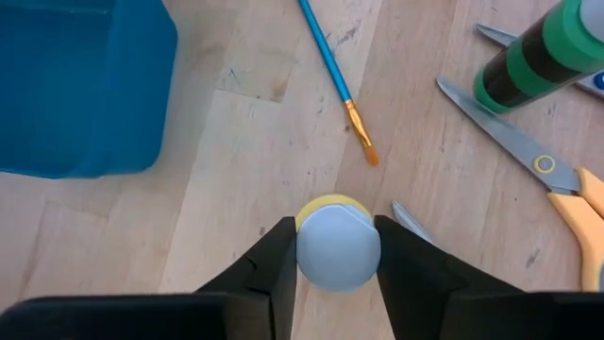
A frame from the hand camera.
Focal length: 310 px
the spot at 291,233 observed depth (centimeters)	9
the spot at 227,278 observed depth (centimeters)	6
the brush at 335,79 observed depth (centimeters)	19
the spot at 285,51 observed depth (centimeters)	20
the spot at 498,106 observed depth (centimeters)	18
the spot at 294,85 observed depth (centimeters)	20
